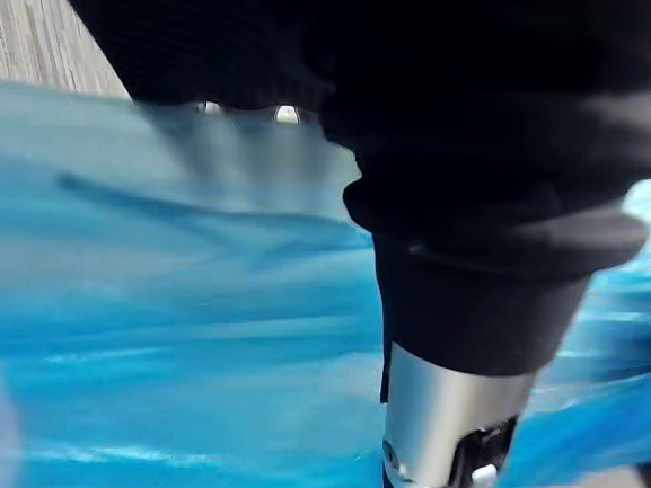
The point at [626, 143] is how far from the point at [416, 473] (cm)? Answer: 18.7 cm
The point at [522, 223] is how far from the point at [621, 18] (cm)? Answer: 4.2 cm
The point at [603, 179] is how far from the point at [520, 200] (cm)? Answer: 2.0 cm
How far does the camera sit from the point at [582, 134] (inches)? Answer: 3.0 in
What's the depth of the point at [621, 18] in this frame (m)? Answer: 0.065 m
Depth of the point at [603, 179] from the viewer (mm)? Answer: 82 mm
